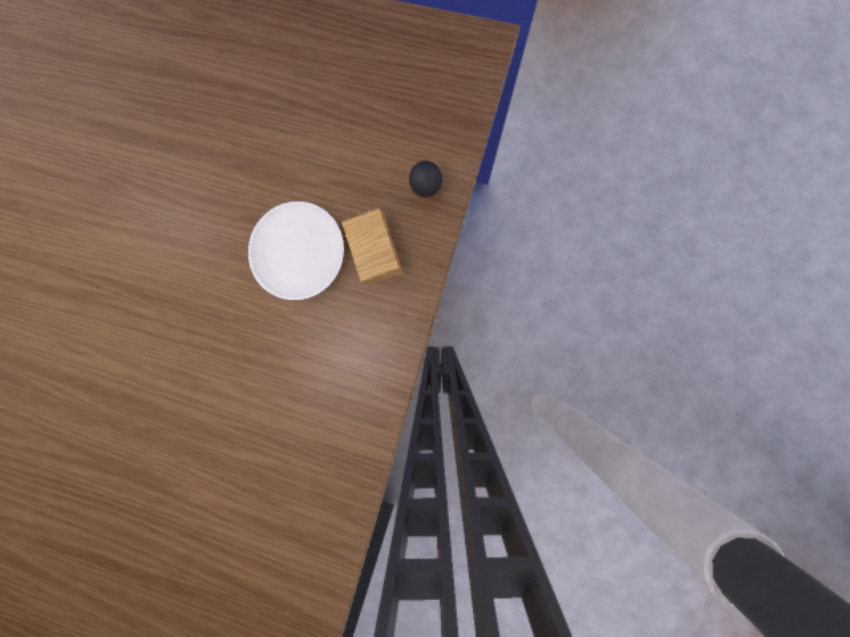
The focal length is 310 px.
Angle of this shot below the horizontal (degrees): 85
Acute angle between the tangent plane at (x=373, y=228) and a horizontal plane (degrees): 0
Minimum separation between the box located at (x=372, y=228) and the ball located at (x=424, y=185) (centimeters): 4.8
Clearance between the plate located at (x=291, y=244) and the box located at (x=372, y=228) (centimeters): 1.0
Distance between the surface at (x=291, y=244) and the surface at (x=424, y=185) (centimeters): 19.8
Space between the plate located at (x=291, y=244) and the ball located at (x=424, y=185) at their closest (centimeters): 10.8
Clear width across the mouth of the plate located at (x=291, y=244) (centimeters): 12.5
